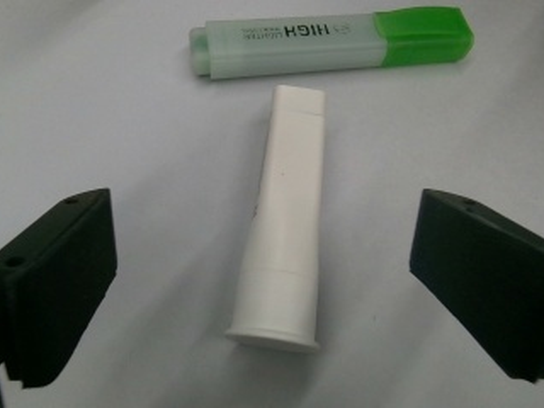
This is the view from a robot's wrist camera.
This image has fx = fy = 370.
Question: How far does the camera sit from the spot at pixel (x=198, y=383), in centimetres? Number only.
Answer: 11.3

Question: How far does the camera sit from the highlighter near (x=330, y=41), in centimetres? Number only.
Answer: 15.8

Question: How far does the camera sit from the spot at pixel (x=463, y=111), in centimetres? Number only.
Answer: 16.6

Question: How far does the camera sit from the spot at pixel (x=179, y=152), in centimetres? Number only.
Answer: 14.4

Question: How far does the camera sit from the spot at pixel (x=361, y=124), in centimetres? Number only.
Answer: 15.8

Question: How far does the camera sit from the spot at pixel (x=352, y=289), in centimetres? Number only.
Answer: 12.9

